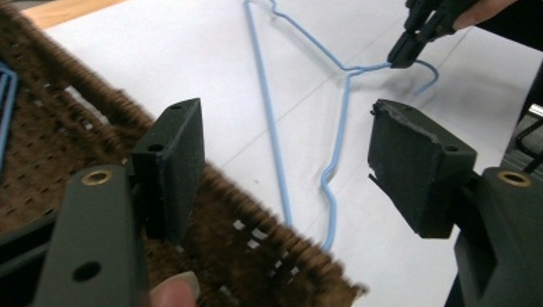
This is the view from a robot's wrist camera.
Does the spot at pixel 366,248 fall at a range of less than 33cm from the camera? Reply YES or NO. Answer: YES.
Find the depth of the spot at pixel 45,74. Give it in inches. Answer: 8.5in.
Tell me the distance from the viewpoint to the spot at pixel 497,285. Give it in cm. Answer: 6.0cm.
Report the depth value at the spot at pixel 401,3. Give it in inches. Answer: 20.2in.
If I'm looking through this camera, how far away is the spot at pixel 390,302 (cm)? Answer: 21.9cm.
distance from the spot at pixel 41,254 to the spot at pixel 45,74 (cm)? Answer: 20.3cm.
